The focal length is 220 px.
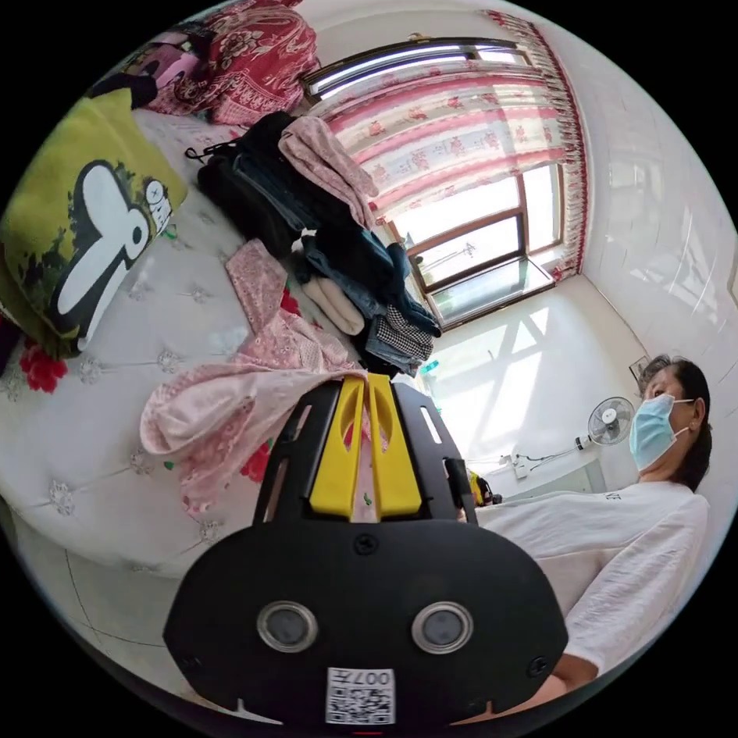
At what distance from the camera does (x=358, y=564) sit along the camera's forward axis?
4.0cm

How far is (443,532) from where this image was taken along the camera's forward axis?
47 mm

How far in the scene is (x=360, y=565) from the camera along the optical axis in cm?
4.0

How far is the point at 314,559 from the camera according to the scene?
0.040 m

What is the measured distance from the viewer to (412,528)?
0.159 ft

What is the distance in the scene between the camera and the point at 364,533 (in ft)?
0.156
